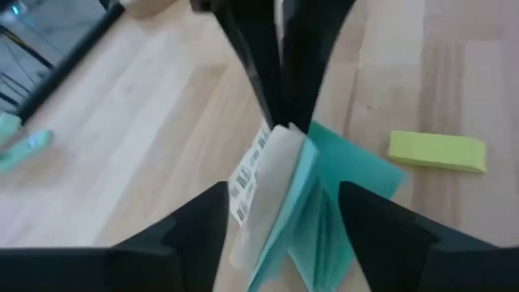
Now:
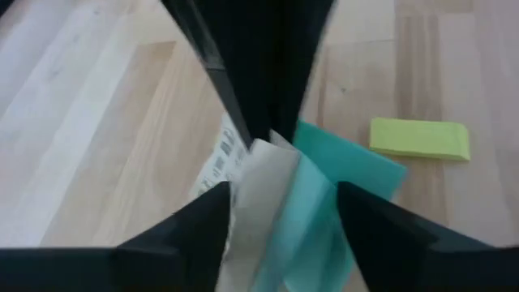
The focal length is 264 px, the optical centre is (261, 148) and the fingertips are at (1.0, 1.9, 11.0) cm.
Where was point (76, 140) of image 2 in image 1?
[139, 143]
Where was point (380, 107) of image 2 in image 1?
[403, 124]
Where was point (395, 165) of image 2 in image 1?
[398, 169]
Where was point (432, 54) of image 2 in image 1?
[456, 78]
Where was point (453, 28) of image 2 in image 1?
[479, 55]
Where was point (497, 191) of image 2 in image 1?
[513, 203]
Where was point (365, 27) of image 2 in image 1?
[394, 54]
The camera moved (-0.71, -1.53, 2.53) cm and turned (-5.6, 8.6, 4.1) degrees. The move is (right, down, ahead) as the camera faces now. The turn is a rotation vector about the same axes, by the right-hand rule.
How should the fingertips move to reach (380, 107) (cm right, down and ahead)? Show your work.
Match in image 1: (403, 124)
Lens distortion: small
Corrected for the turn = (403, 124) rotated by (5.6, -8.6, -4.1) degrees = (354, 92)
Disparity in x = 354 − 380 = -26 px
Pixels from centre = 354 − 261 = 93 px
Depth = (focal length × move right − pixels from centre × move ahead) ÷ disparity = (264 × (-0.71) − 93 × 2.53) ÷ (-26) = (-187.44 − 235.29) ÷ (-26) = -422.73 ÷ (-26) = 16.3 cm
Right of the camera = (x − centre x) × depth ÷ focal length = (380 − 261) × 16.3 ÷ 264 = 7.3 cm
Down from the camera = (y − centre y) × depth ÷ focal length = (107 − 148) × 16.3 ÷ 264 = -2.5 cm
From the fingertips = (right, down, depth) − fingertips = (7.3, -2.5, 16.3) − (1.0, 1.9, 11.0) = (6.3, -4.4, 5.3) cm
Between the fingers? no
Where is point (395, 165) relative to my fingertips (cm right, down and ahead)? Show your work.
Match in image 1: (398, 169)
Lens distortion: small
Corrected for the turn = (398, 169) rotated by (5.6, -8.6, -4.1) degrees = (351, 135)
Disparity in x = 351 − 395 = -44 px
Pixels from centre = 351 − 261 = 90 px
Depth = (focal length × move right − pixels from centre × move ahead) ÷ disparity = (264 × (-0.71) − 90 × 2.53) ÷ (-44) = (-187.44 − 227.7) ÷ (-44) = -415.14 ÷ (-44) = 9.4 cm
Right of the camera = (x − centre x) × depth ÷ focal length = (395 − 261) × 9.4 ÷ 264 = 4.8 cm
Down from the camera = (y − centre y) × depth ÷ focal length = (165 − 148) × 9.4 ÷ 264 = 0.6 cm
From the fingertips = (right, down, depth) − fingertips = (4.8, 0.6, 9.4) − (1.0, 1.9, 11.0) = (3.8, -1.3, -1.6) cm
Between the fingers? maybe
